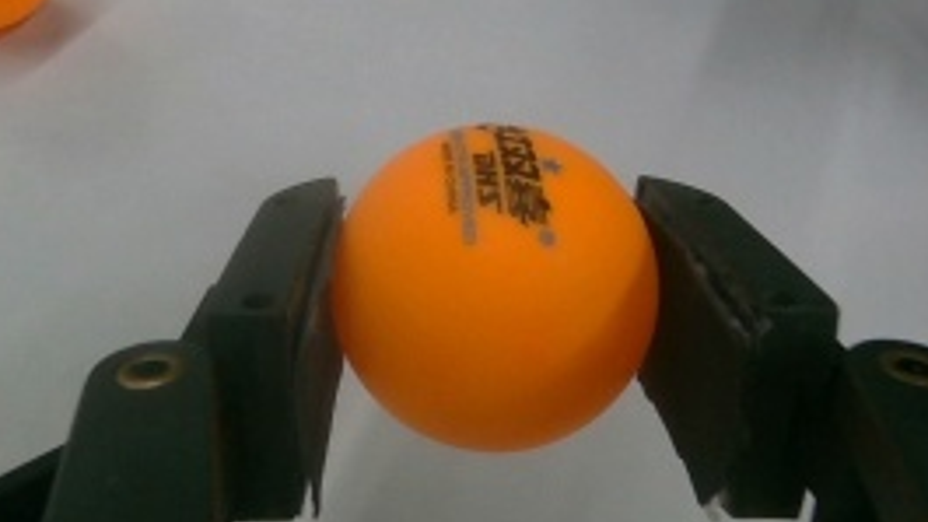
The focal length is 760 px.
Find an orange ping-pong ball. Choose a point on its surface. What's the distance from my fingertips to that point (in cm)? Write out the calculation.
Where the fingertips would meet: at (478, 243), depth: about 11.4 cm
Orange ping-pong ball: at (499, 275), depth: about 6.7 cm
Forward = object depth - fingertip depth = 6.7 - 11.4 = -4.7 cm
Right of the fingertips: about -0.2 cm
Down from the fingertips: about 0.0 cm
Straight-line distance = sqrt(forward^2 + right^2 + down^2) = sqrt((-4.7)^2 + (-0.2)^2 + 0.0^2) = 4.7 cm
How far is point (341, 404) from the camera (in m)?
0.157
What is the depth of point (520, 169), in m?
0.074
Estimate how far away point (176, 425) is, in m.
0.060
